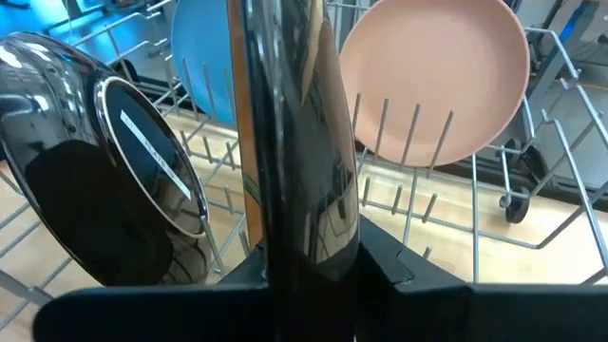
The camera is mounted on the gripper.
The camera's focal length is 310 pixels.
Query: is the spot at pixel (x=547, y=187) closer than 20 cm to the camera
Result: No
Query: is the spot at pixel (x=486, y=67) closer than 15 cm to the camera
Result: No
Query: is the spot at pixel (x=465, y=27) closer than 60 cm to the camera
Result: Yes
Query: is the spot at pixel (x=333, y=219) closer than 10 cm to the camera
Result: Yes
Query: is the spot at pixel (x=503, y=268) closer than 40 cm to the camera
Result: Yes
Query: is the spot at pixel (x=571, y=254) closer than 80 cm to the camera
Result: Yes
